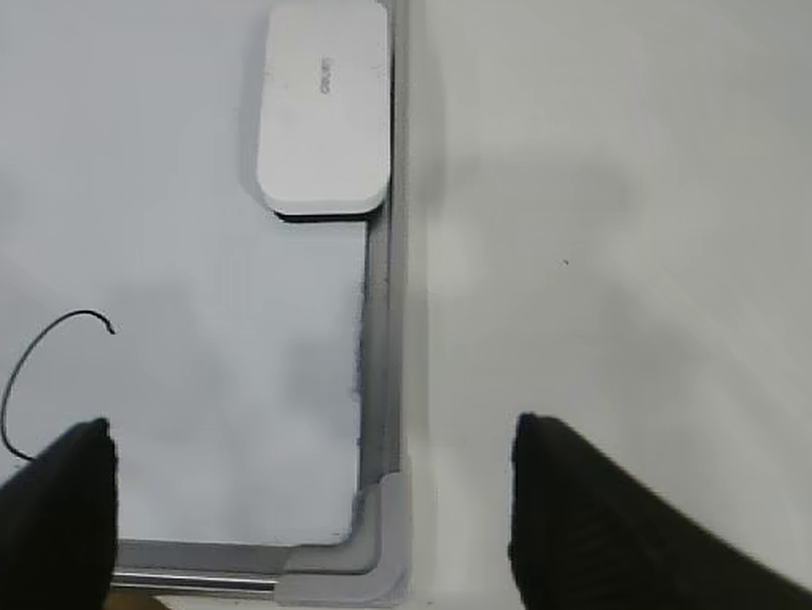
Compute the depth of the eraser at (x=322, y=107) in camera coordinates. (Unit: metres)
0.36m
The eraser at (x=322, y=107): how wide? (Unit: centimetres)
6cm
